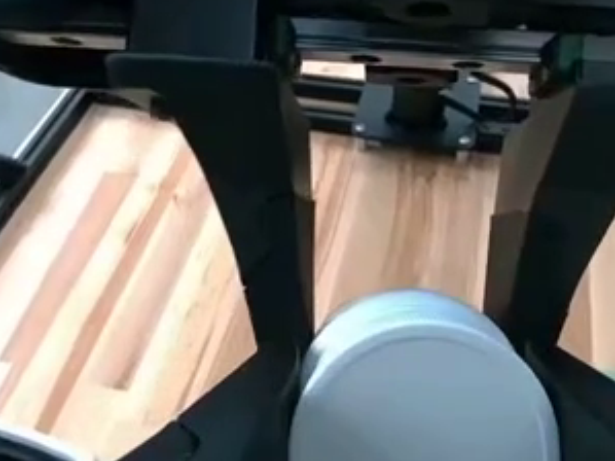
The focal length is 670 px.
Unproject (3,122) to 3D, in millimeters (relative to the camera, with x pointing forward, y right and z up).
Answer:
(2139, -930, 329)

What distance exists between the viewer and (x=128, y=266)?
24.10 inches

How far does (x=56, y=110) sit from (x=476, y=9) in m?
0.71

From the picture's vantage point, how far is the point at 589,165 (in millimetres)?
109

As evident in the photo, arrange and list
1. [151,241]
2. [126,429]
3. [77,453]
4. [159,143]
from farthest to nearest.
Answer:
[159,143]
[151,241]
[126,429]
[77,453]

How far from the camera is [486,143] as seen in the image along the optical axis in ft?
2.27

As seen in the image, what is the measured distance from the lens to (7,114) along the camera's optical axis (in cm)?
216.4

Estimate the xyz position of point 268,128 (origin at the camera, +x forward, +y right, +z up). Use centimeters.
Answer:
(11.7, -0.6, 1.7)

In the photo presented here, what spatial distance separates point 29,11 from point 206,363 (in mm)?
453

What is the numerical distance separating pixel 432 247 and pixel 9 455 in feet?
1.27

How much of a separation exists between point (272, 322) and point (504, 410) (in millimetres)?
54

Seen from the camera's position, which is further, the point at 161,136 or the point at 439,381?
the point at 161,136

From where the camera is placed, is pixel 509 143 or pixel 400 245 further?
pixel 400 245

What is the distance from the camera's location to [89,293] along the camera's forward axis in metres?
0.59

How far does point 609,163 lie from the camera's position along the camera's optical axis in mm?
109

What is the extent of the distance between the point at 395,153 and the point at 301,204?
586 mm

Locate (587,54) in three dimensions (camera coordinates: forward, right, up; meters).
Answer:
(0.114, 0.049, 0.031)

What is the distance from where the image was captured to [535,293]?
0.388 feet

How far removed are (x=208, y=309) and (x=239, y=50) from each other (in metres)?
0.47

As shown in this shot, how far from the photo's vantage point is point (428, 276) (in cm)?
58.8

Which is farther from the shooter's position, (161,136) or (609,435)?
(161,136)

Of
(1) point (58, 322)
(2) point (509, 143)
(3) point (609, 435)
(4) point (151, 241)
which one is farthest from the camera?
(4) point (151, 241)

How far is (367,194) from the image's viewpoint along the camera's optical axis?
66.3 cm
